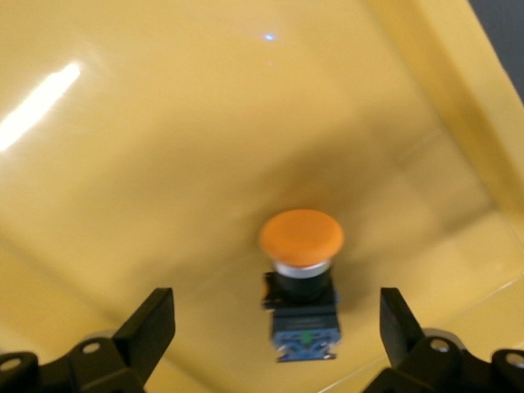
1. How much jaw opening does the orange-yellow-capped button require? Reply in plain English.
Just about 0.039m.
